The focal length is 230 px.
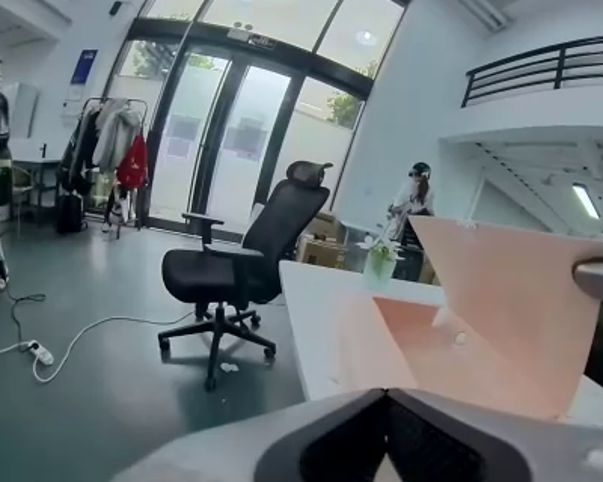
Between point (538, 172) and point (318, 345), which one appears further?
point (538, 172)

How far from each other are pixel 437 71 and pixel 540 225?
13.219ft

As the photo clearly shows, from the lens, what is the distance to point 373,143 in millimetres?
2845

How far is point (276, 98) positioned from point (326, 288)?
10.193 ft

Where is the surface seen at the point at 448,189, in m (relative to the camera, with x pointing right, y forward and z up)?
(2.189, 2.990, 0.885)

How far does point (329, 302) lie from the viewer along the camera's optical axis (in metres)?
0.453

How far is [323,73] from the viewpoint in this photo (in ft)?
9.071

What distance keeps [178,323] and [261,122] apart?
2546 mm

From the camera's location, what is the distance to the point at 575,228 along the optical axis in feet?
9.581

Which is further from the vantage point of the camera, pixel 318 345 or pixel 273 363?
pixel 273 363

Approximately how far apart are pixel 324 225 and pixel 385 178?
1.100 m

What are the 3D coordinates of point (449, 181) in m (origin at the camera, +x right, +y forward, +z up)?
(2.200, 2.967, 1.005)

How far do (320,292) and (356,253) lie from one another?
8.090 ft

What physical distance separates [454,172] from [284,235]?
3.139m

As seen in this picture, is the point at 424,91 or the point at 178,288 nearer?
the point at 178,288

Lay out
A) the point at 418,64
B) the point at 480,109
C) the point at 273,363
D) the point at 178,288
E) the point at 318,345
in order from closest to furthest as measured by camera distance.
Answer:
1. the point at 318,345
2. the point at 178,288
3. the point at 273,363
4. the point at 480,109
5. the point at 418,64

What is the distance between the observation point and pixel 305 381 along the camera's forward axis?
238 millimetres

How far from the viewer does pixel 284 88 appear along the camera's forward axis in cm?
286.0

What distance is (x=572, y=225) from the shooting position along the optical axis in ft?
9.672

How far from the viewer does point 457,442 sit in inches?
1.83

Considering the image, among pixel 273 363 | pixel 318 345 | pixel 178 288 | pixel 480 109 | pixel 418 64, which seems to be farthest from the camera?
pixel 418 64

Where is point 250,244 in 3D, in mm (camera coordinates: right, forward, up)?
(-298, 1398, -20)

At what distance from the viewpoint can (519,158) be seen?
7.756ft
